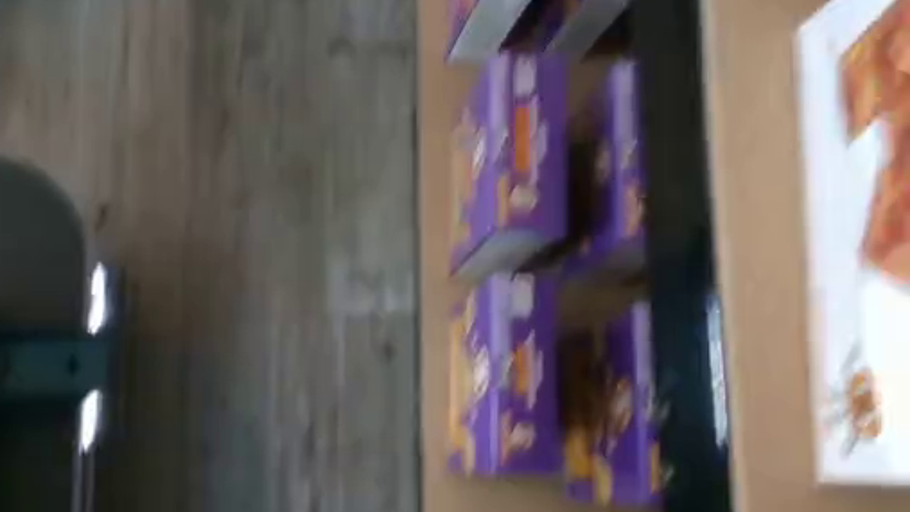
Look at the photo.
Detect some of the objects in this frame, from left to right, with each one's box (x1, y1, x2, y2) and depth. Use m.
- purple snack box: [449, 273, 562, 476]; 0.767 m
- purple snack box: [451, 52, 567, 280]; 0.812 m
- purple snack box: [565, 61, 646, 280]; 0.842 m
- purple snack box: [594, 302, 661, 507]; 0.804 m

